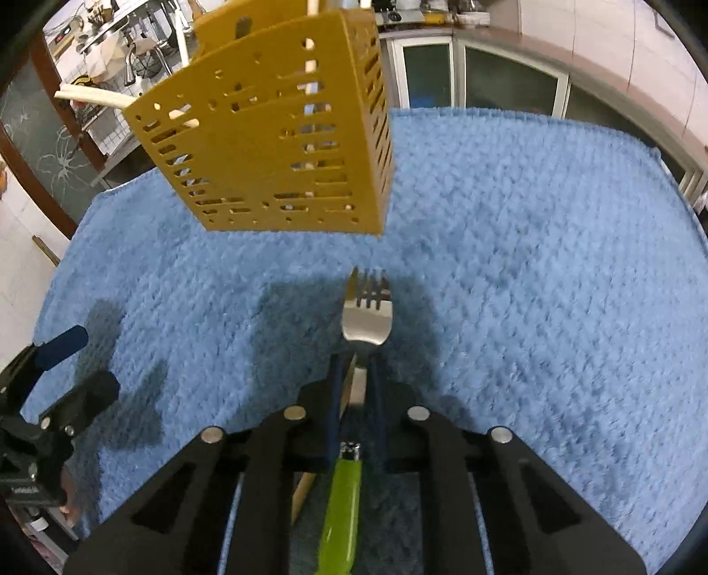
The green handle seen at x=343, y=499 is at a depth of 0.087 m.
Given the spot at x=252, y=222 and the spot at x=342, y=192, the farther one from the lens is the spot at x=252, y=222.
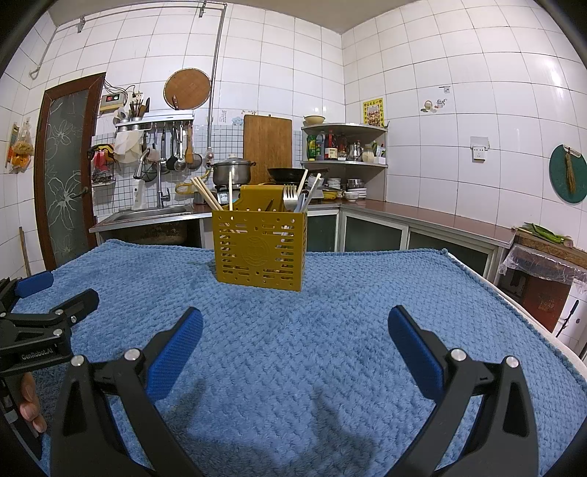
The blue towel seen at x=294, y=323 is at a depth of 0.285 m.
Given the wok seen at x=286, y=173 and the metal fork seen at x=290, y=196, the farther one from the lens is the wok.
